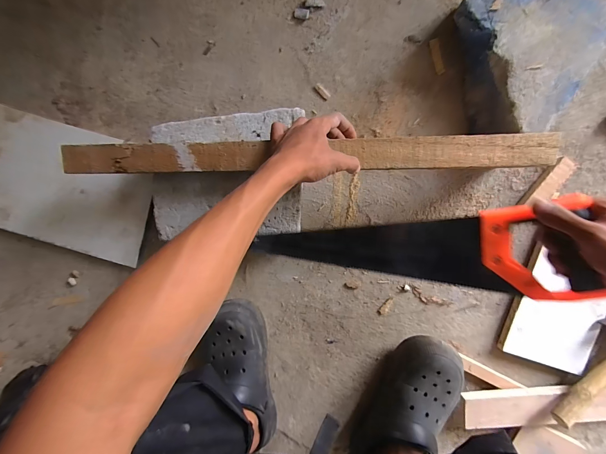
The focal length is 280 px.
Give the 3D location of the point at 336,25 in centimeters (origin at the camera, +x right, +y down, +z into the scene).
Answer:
(5.8, -34.9, 48.7)

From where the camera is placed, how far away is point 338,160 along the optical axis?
0.33 m

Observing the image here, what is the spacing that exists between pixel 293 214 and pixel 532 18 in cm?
43.6

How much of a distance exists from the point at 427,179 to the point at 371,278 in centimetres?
20.0

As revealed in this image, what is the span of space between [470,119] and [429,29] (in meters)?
0.17

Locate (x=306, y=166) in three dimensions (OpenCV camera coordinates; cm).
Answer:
(0.4, -6.8, 31.5)

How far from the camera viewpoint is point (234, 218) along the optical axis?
0.25 metres

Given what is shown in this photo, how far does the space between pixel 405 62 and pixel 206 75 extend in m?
0.35

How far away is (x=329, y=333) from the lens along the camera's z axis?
52.2cm

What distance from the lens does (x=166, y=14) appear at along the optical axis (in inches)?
19.98

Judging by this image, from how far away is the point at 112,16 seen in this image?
1.739 ft

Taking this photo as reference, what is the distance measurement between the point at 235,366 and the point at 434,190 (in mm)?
450

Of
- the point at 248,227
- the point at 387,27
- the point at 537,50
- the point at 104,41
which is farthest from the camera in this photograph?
the point at 104,41

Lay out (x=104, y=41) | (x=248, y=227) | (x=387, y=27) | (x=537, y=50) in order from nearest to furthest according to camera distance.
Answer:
(x=248, y=227)
(x=537, y=50)
(x=387, y=27)
(x=104, y=41)

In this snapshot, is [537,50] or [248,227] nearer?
[248,227]

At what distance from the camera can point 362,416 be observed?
0.51 m

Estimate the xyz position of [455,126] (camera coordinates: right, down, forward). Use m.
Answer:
(0.258, -0.170, 0.476)

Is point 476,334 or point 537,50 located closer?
point 537,50

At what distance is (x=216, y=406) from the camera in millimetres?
407

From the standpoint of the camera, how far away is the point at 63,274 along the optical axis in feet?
1.77

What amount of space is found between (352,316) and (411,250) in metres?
0.32

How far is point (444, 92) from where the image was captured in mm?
480

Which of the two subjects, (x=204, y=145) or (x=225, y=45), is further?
(x=225, y=45)
